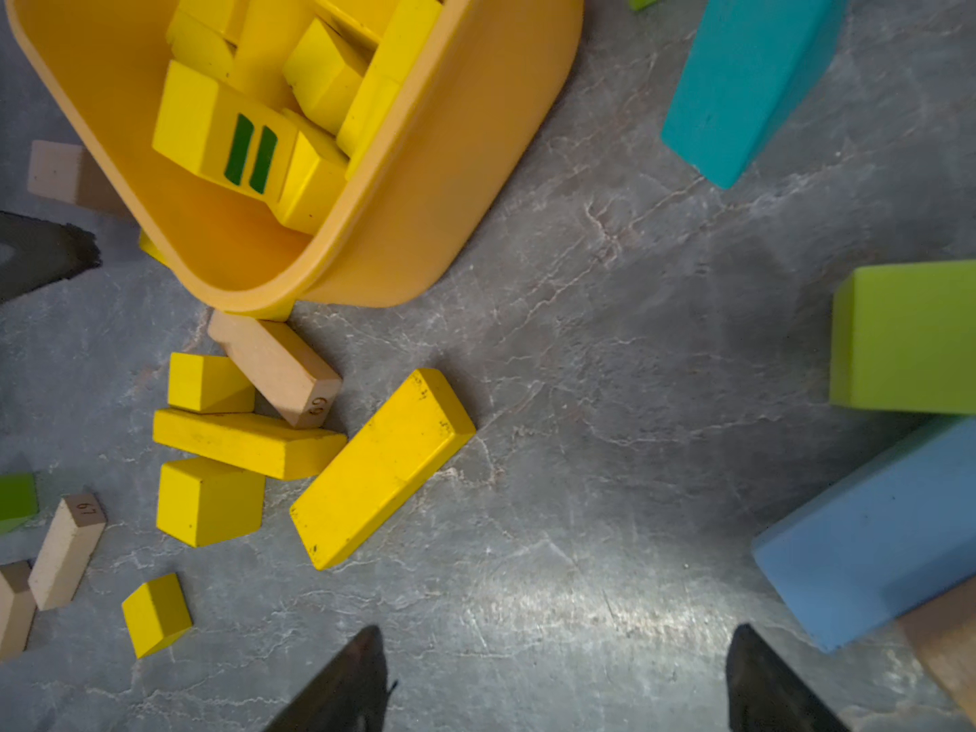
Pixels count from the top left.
If the aim is to nudge the yellow block @ (x=419, y=428) so it ends up nearer the small yellow cube @ (x=211, y=385), should the gripper contact the yellow block @ (x=419, y=428) on its right or left side from the camera's perspective? right
To start with the rightmost of the two items in the image, which should the arm pick up, the yellow block @ (x=419, y=428) or the small yellow cube @ (x=211, y=385)? the yellow block
